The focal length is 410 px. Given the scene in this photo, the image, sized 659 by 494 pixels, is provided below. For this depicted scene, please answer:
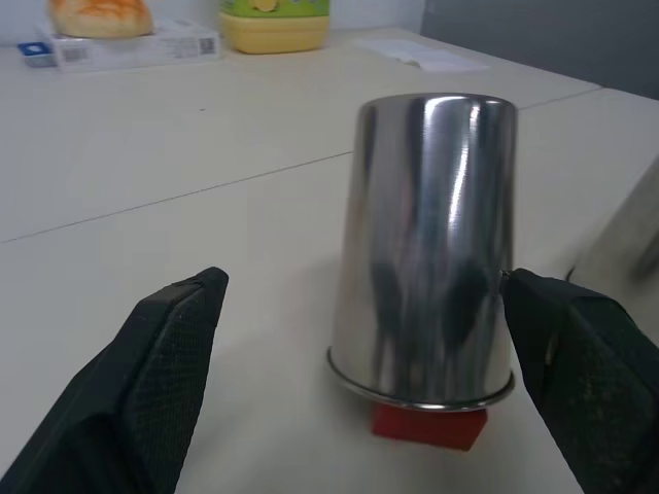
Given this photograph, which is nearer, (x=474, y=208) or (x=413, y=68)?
(x=474, y=208)

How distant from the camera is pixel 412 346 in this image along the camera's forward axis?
0.354 feet

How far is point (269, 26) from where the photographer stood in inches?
19.63

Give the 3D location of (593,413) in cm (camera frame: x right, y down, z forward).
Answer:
(4.3, 2.7, 6.5)

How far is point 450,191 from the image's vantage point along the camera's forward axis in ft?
0.354

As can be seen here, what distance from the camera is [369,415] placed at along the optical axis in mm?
132

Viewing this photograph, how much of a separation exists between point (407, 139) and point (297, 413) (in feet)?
0.299

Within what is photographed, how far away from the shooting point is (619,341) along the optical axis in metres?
0.063

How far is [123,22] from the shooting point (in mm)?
407

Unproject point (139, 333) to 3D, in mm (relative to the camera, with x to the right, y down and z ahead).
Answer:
(-31, 14, 67)

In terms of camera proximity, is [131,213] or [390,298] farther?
[131,213]

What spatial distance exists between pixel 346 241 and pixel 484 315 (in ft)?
0.151

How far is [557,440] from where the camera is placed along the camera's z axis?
0.245 ft

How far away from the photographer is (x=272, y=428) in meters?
0.126

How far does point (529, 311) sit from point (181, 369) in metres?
0.070

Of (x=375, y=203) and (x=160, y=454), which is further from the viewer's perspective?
(x=375, y=203)

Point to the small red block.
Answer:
(426,424)

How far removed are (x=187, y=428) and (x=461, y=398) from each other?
69 mm
